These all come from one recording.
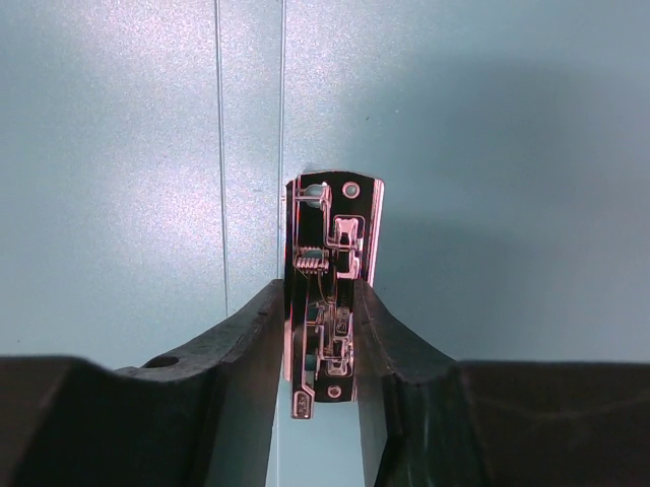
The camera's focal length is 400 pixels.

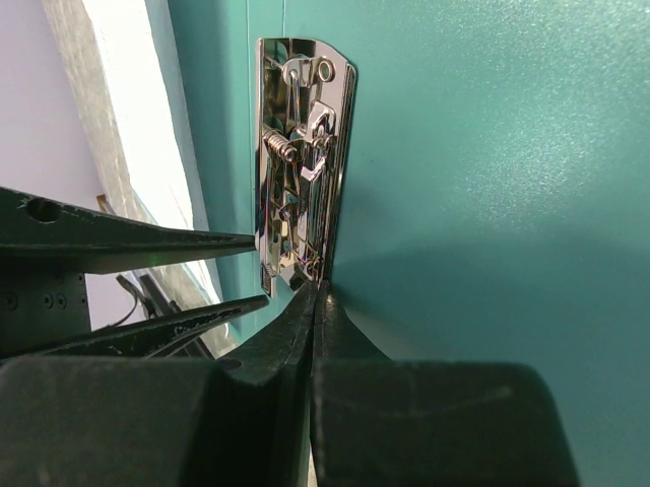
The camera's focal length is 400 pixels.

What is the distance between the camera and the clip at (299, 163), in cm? 12.4 centimeters.
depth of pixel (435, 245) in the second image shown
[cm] 10.0 centimeters.
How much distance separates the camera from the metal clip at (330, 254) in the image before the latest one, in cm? 13.7 centimeters.
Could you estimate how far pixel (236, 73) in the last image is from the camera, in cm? 15.0 centimeters.
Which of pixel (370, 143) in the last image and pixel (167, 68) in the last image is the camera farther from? Pixel (167, 68) in the last image.
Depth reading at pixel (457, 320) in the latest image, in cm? 10.3 centimeters.
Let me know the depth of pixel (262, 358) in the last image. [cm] 7.8 centimeters.
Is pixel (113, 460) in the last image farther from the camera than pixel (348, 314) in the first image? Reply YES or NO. NO.
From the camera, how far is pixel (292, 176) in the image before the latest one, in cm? 13.9 centimeters.
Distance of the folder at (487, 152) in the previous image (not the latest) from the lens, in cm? 12.9 centimeters.
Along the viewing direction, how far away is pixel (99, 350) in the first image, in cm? 17.7 centimeters.
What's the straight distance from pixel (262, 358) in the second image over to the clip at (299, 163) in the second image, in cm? 6.6 centimeters.
